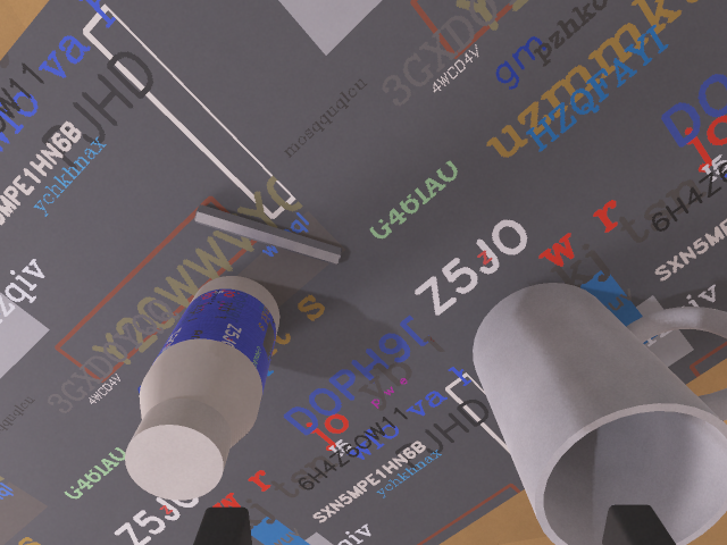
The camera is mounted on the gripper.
[INFO] the bottle at x=203, y=388 horizontal side vs hand: left
[INFO] gripper-frame up/down to the driver bit at x=267, y=234: 1.3 cm up
[INFO] depth to the driver bit at x=267, y=234: 23.2 cm
